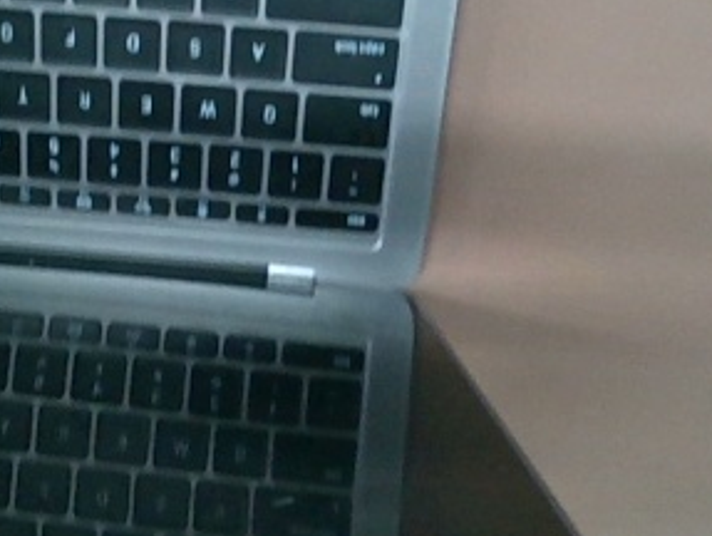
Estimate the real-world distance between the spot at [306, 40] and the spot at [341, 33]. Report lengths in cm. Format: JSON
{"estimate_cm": 1.0}
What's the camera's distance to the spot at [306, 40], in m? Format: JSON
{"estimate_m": 0.281}
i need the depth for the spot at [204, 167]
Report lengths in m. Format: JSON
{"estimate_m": 0.296}
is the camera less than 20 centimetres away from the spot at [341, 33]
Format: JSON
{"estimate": false}
